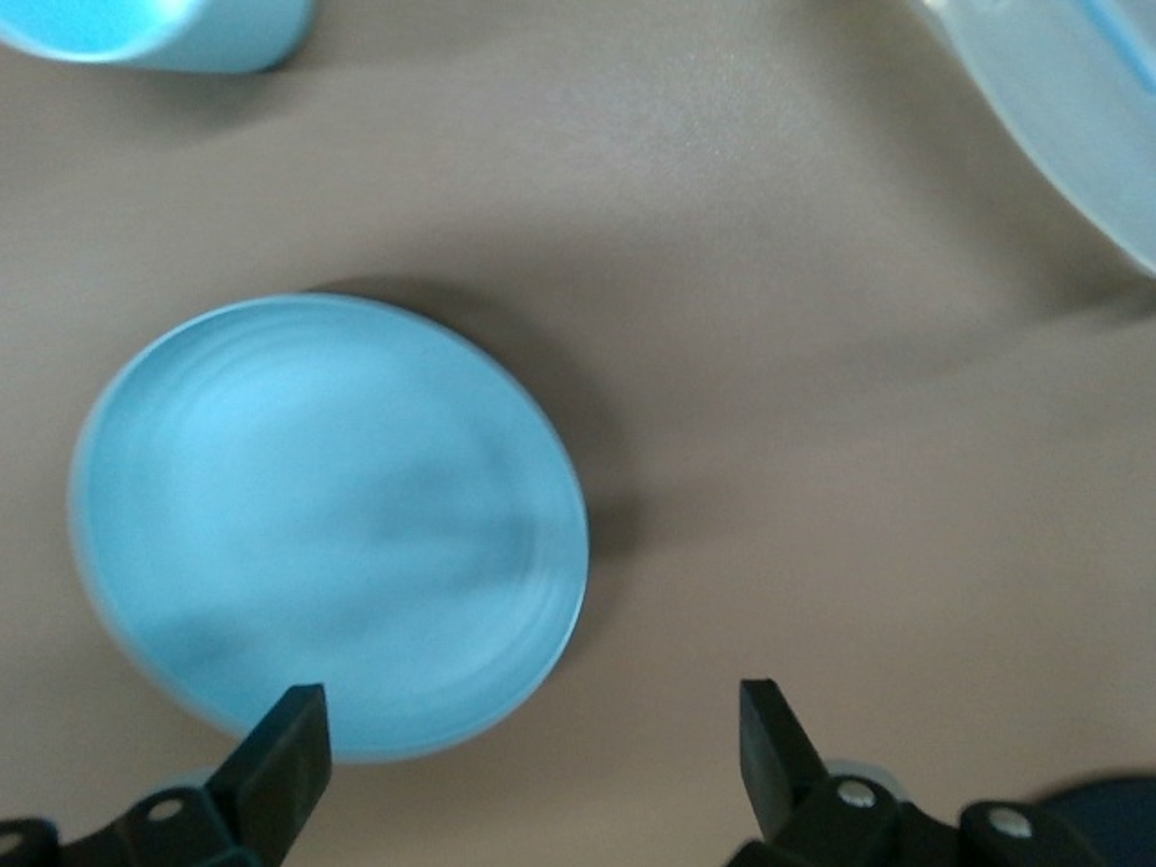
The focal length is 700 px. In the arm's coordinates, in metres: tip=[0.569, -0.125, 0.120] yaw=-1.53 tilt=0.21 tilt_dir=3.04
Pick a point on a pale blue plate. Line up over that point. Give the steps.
Pale blue plate: at (322, 495)
Spot straight below the gripper: (560, 491)
Gap right in the picture ≈ -0.097 m
Gap up in the picture ≈ -0.003 m
Picture right, in the arm's axes = (cos(yaw), sin(yaw)) = (cos(-1.53), sin(-1.53)) = (0.041, -0.999)
Picture up, in the arm's axes = (-sin(yaw), cos(yaw)) = (0.999, 0.041)
Move = gap right × picture right + gap up × picture up = -0.097 × (0.041, -0.999) + (-0.003) × (0.999, 0.041) = (-0.007, 0.097) m
New position = tip + move = (0.569, -0.125) + (-0.007, 0.097) = (0.562, -0.028) m
Distance to move = √((-0.007)² + 0.097²) = 0.097 m
Already lined up (within 0.02 m)? 0.097 ≥ 0.02, so no
